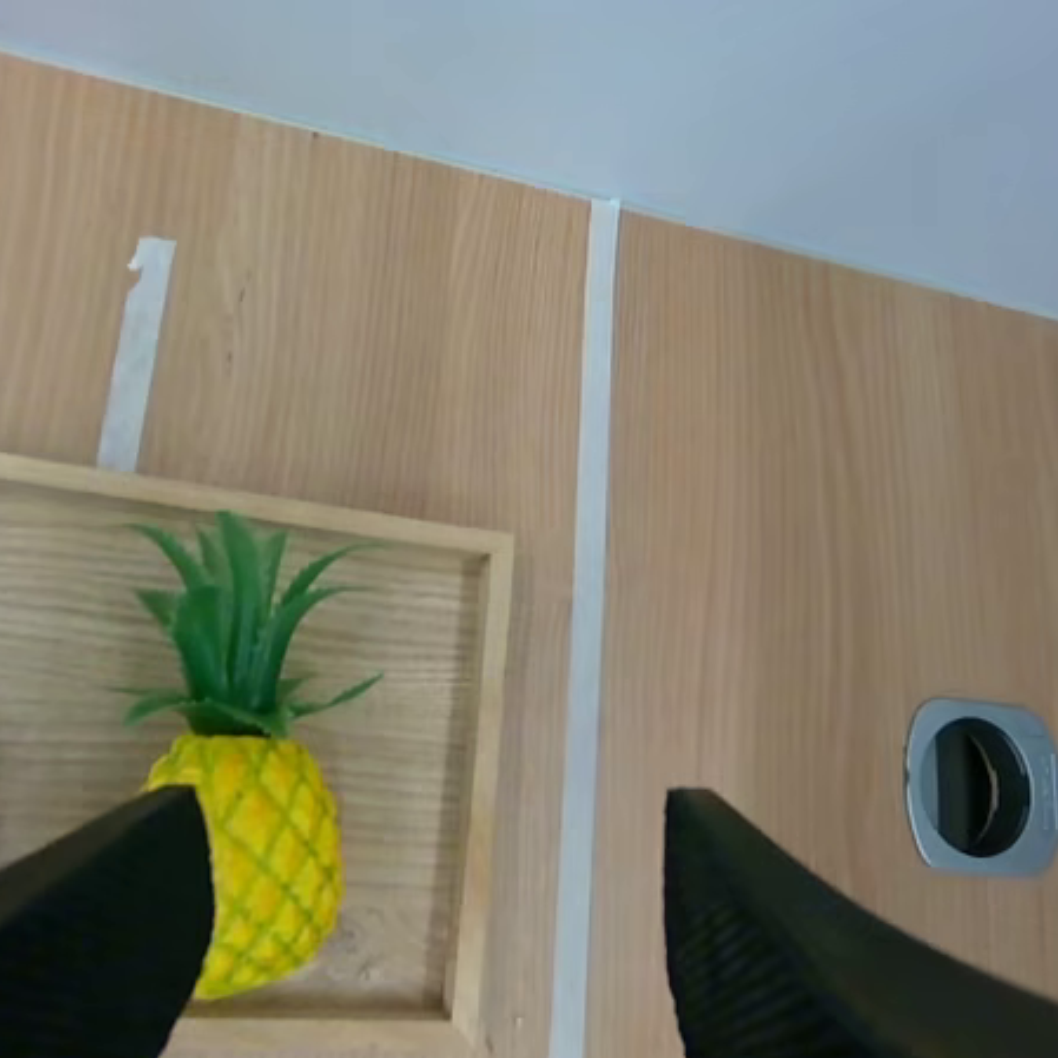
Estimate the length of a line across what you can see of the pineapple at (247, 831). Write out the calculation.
Actual span ≈ 11.5 cm
Edge pixels: (239, 993), (262, 541)
Apparent span = √((262 − 239)² + (993 − 541)²) = 453 px
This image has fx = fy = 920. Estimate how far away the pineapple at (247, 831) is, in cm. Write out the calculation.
Depth = focal length × actual span / apparent span = 920 × 11.5 / 453 = 23.4 cm
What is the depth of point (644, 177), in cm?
35.9
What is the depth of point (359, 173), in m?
0.343
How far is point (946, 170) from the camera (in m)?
0.342
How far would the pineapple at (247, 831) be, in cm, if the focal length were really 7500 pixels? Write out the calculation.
Depth = focal length × actual span / apparent span = 7500 × 11.5 / 453 = 190.4 cm
